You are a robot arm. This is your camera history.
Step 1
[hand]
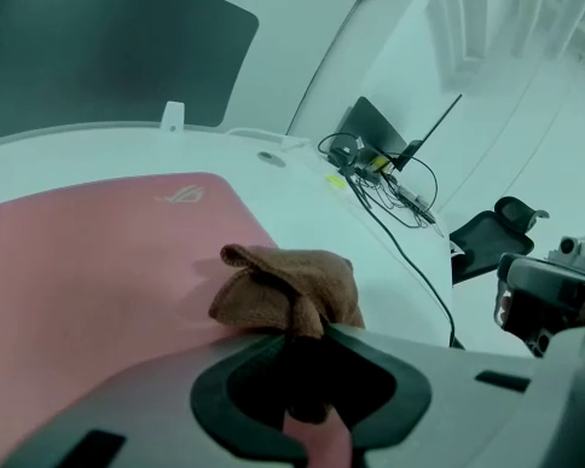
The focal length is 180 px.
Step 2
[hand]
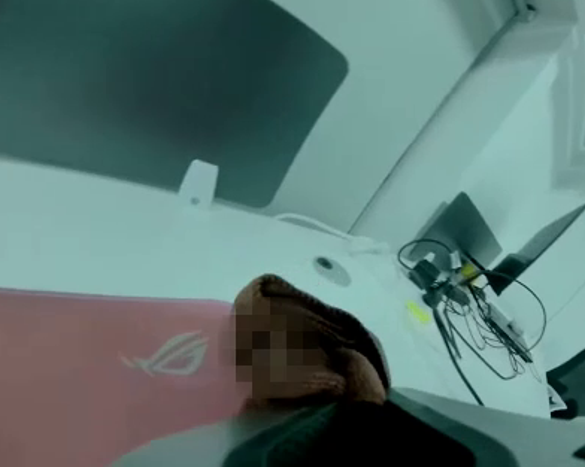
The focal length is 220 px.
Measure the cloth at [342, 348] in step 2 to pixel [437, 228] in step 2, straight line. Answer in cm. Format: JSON {"answer_cm": 58.9}
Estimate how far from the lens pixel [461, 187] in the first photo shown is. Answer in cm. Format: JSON {"answer_cm": 105.8}
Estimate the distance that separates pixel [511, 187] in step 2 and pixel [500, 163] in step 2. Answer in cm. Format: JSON {"answer_cm": 25.2}
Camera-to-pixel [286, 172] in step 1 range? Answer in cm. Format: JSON {"answer_cm": 36.8}
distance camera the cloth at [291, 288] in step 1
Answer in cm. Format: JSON {"answer_cm": 10.1}
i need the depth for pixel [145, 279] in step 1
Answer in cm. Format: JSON {"answer_cm": 11.5}
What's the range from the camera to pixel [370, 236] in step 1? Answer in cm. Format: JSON {"answer_cm": 32.4}
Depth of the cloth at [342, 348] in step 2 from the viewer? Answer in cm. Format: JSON {"answer_cm": 8.8}
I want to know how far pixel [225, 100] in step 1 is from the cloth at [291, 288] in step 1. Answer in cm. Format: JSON {"answer_cm": 39.4}
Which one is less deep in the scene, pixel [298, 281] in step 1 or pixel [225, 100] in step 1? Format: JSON {"answer": "pixel [298, 281] in step 1"}
